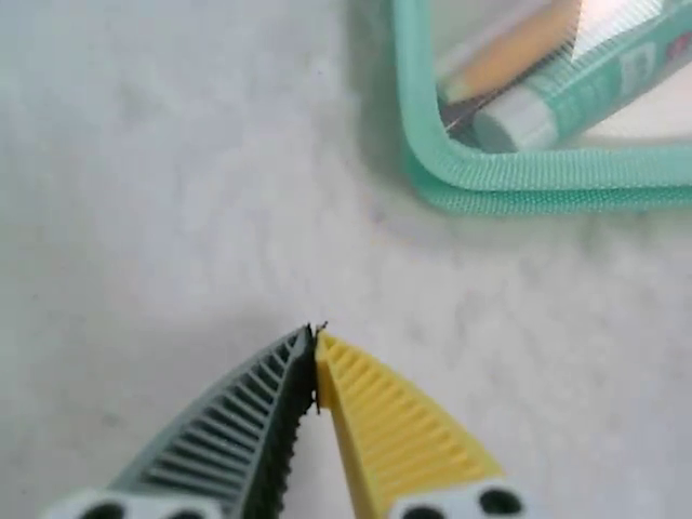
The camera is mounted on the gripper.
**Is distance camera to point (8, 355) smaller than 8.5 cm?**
No.

